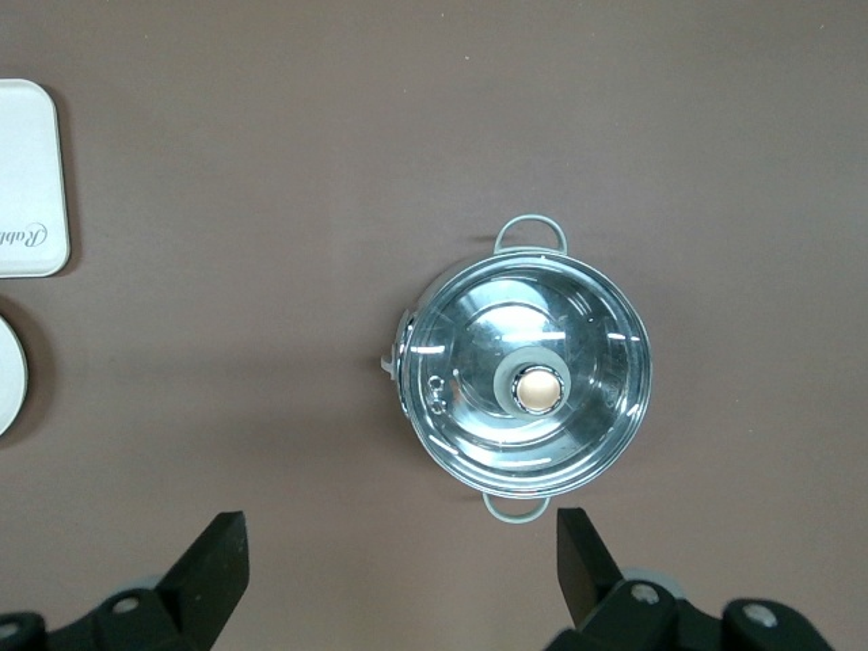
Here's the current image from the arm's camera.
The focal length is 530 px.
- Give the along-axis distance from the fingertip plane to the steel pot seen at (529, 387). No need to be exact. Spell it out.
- Two hundred eighty-four millimetres.
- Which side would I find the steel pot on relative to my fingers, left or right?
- Right.
